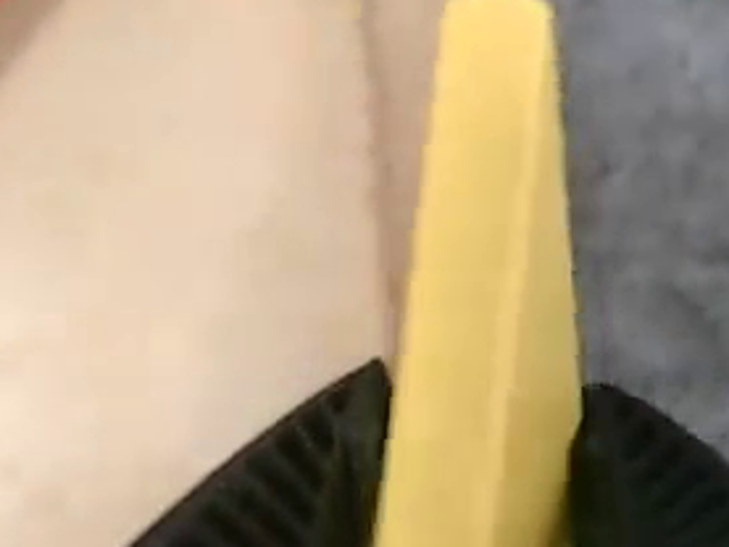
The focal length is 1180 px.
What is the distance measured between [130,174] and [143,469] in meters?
0.03

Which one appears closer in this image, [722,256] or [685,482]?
[685,482]

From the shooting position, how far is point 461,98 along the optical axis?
9.2 cm

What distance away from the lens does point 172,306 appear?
11.7cm

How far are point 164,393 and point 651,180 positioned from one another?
0.05m

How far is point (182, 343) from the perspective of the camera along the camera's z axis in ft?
0.39

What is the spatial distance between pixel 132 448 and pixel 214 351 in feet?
0.04

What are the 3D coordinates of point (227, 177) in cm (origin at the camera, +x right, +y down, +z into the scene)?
(-1.2, -0.9, 11.3)

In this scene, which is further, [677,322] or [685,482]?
[677,322]

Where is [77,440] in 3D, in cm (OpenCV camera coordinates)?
(-2.7, 1.6, 12.1)

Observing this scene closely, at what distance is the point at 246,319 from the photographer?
118mm

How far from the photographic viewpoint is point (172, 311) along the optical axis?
0.385ft

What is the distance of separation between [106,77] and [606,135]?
0.156 ft

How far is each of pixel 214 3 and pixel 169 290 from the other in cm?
2.7

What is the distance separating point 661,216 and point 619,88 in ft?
0.05

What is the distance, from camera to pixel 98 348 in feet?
0.39

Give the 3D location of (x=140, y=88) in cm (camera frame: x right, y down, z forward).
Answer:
(-1.9, -1.6, 10.9)

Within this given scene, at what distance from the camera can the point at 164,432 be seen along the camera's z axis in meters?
0.12

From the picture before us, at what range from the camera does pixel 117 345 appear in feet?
0.39

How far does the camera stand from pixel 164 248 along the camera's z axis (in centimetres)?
11.5
